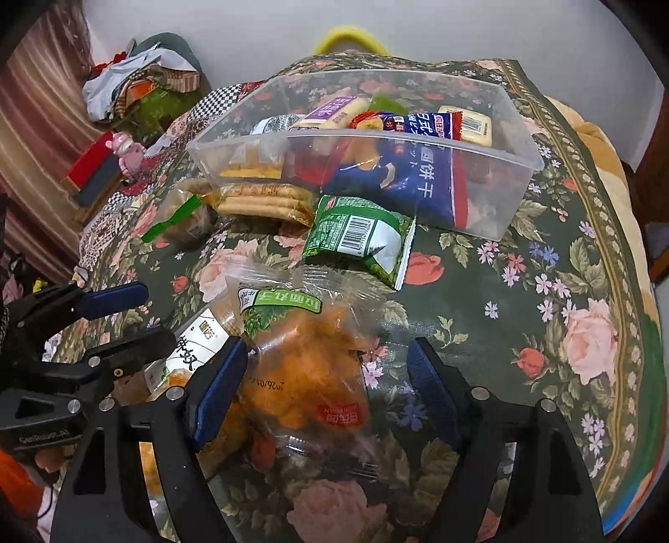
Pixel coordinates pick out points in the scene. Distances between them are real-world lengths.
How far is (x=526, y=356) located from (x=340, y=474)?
0.374ft

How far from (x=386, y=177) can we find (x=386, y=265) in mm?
55

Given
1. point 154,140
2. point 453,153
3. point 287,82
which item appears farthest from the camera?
point 154,140

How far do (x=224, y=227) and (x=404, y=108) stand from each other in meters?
0.21

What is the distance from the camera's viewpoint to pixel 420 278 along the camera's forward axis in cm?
14.4

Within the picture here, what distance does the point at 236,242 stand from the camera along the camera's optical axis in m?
0.20

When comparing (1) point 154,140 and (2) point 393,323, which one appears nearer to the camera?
(2) point 393,323

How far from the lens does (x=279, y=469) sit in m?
0.10

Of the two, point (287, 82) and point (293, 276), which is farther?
point (287, 82)

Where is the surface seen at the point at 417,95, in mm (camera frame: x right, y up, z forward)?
(93, 188, 206)

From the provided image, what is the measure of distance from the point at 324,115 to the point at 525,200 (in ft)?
0.60

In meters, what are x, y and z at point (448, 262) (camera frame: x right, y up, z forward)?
(0.075, 0.009, 0.147)

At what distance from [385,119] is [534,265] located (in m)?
0.14

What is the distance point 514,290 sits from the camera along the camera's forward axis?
0.416 ft

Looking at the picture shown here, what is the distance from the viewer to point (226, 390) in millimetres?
81

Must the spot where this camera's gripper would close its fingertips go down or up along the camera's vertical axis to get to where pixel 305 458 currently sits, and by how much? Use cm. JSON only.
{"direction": "down", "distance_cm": 4.8}

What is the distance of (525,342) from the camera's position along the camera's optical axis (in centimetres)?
11.0

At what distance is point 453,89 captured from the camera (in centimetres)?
18.2

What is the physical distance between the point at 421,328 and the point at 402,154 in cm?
9.5

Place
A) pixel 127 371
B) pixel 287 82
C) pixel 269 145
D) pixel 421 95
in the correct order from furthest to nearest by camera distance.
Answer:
pixel 287 82
pixel 421 95
pixel 269 145
pixel 127 371

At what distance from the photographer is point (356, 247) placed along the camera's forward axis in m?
0.14

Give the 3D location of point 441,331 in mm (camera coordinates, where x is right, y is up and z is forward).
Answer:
(61, -28, 126)

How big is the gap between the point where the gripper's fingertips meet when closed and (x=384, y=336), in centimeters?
3.0

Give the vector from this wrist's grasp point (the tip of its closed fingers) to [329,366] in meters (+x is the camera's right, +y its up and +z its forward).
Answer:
(0.000, 0.002, -0.033)

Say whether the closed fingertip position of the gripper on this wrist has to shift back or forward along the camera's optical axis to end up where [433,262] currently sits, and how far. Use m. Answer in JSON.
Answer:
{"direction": "forward", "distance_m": 0.019}

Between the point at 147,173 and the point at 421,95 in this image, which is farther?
the point at 147,173

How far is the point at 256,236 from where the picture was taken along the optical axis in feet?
0.63
